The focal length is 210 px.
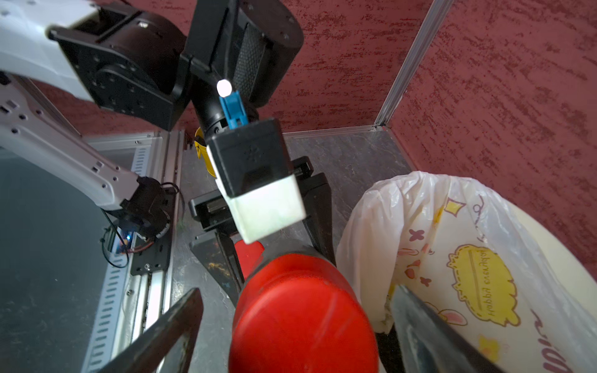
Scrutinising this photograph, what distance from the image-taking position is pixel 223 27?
132 millimetres

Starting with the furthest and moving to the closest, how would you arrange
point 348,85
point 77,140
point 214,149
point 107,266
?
point 348,85 > point 107,266 > point 77,140 > point 214,149

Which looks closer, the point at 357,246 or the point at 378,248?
the point at 357,246

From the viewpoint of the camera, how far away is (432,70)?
1.991ft

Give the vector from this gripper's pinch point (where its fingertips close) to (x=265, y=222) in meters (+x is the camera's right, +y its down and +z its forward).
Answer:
(-0.015, -0.033, 0.007)

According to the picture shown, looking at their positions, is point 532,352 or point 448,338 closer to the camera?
point 448,338

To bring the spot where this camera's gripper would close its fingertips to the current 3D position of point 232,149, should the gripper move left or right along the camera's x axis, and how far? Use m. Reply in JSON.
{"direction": "left", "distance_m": 0.028}

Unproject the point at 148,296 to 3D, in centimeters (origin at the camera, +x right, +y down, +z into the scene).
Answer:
(-29.9, 21.8, 42.9)

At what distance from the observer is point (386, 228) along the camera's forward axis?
0.795ft

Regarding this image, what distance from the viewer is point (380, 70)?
0.668 m

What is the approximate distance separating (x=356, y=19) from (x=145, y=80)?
570 mm

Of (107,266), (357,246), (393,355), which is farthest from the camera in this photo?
(107,266)

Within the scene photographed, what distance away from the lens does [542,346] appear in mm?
230

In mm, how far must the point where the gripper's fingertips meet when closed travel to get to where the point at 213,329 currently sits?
410

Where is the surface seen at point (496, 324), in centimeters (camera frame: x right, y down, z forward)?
(26.0, 17.1, 27.0)

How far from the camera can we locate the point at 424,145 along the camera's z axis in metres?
0.669

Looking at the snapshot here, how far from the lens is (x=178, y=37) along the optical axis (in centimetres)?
17.3

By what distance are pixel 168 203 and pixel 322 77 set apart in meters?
0.543

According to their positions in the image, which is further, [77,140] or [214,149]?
[77,140]

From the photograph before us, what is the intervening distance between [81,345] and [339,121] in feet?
2.787

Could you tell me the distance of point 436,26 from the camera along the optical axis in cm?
57.2

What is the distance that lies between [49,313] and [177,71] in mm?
530

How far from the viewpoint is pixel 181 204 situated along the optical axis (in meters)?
0.540

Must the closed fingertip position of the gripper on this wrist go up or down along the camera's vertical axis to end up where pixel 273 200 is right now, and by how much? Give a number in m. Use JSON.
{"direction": "up", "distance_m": 0.043}

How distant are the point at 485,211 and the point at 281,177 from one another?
29.0cm

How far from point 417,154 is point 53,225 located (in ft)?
3.280

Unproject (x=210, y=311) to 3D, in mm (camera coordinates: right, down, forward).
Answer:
(-169, 243, 421)
